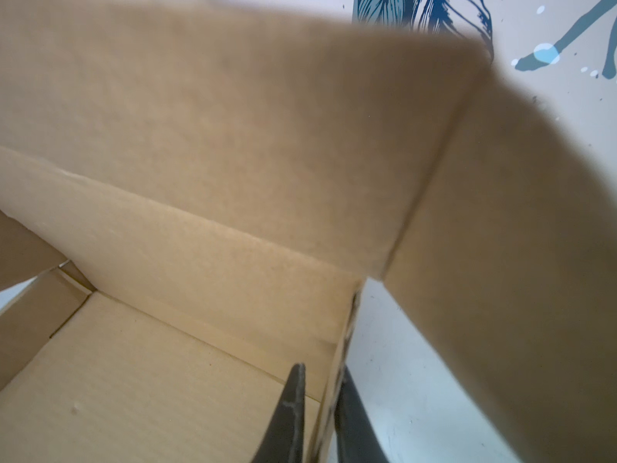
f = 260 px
point (234, 406) z-depth: 232 mm
measured distance point (221, 337) to point (234, 406): 57 mm
point (274, 438) depth: 63 mm
more distant of point (23, 303) / point (444, 443): Point (23, 303)
